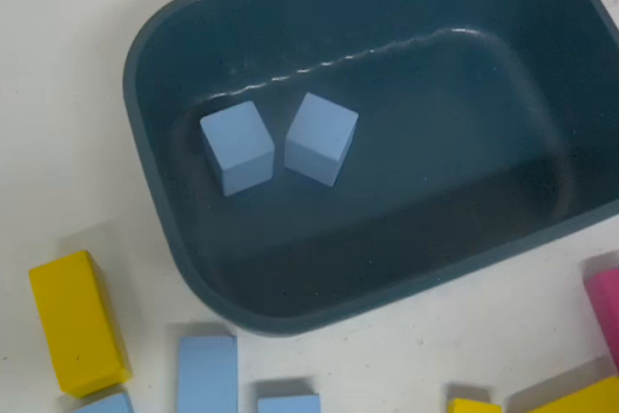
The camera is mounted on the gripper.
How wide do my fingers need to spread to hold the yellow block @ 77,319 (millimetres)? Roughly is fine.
30 millimetres
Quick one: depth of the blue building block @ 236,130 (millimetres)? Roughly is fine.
294 millimetres
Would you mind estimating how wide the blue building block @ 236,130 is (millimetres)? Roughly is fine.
33 millimetres
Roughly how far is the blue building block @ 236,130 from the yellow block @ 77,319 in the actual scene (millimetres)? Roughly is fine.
116 millimetres
